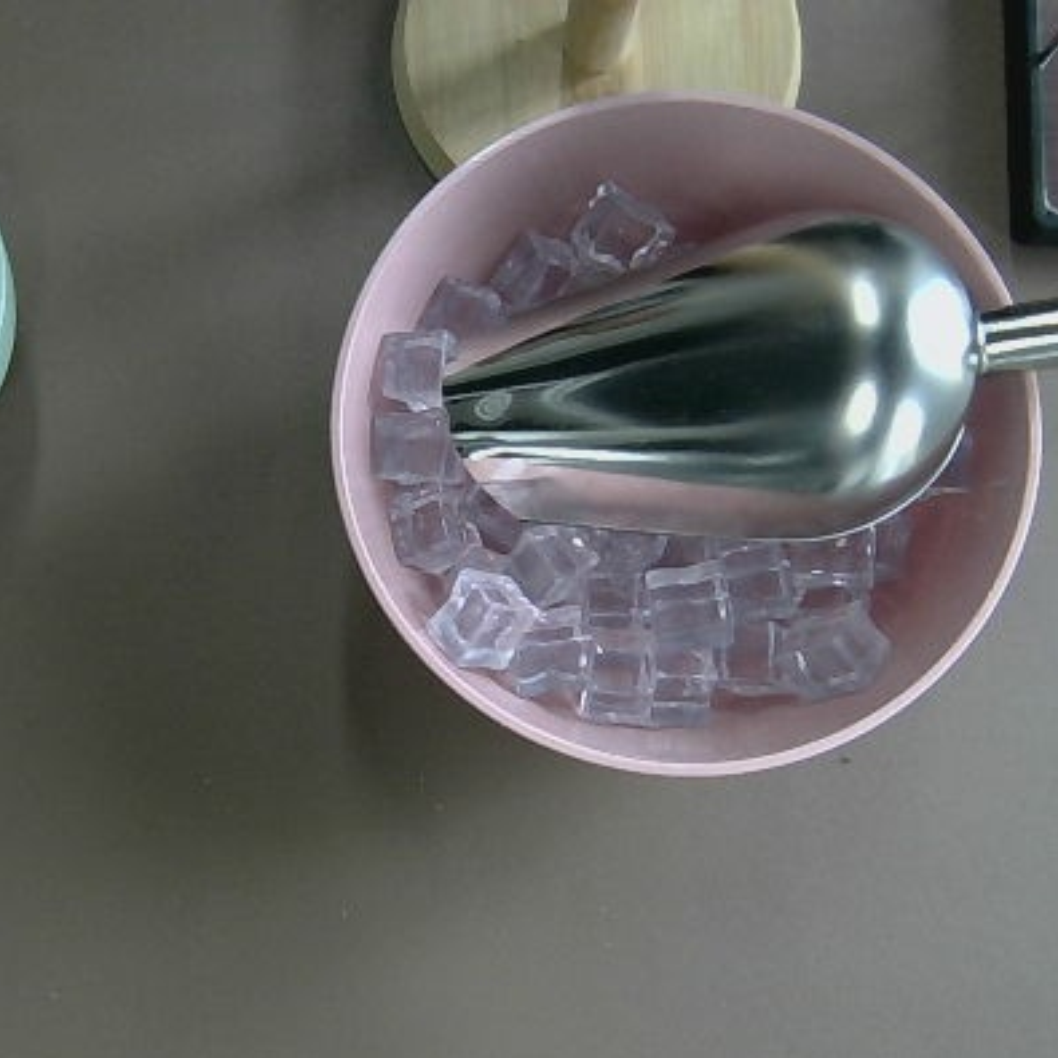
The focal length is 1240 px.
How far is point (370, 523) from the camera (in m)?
0.362
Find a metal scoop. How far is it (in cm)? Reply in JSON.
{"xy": [775, 387], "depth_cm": 33.4}
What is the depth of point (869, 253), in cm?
33.4
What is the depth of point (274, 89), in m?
0.465
